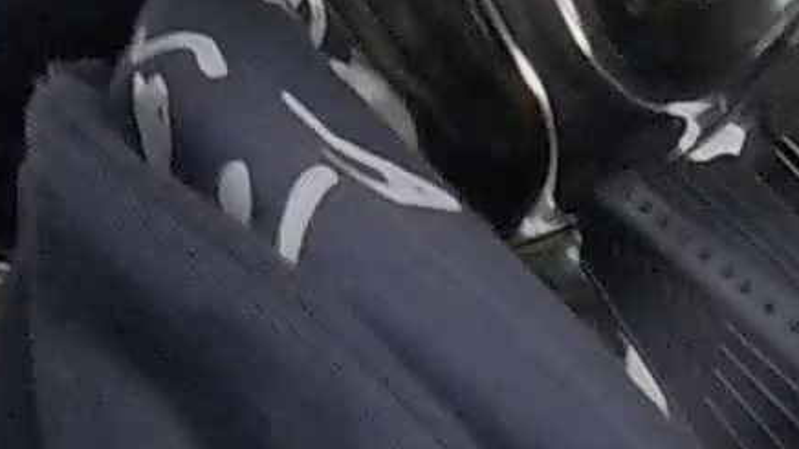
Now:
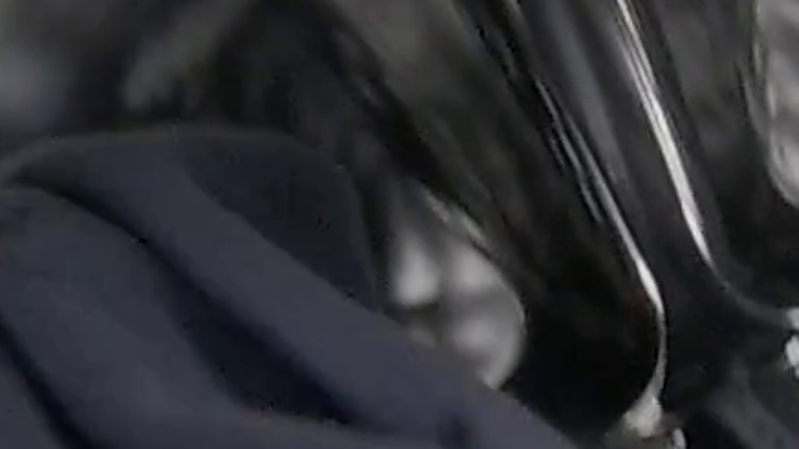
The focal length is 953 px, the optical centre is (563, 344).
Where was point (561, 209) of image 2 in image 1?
[447, 23]
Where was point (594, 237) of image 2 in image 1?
[482, 47]
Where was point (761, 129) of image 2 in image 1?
out of view
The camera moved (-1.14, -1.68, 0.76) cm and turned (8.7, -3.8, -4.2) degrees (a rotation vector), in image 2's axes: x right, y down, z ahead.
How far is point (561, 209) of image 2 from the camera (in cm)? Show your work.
Same point in image 1: (447, 23)
Lens distortion: too large to triangulate
Depth by eye ≈ 26.9 cm
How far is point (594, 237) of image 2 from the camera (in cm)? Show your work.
Same point in image 1: (482, 47)
Lens distortion: too large to triangulate
Depth by eye ≈ 27.5 cm
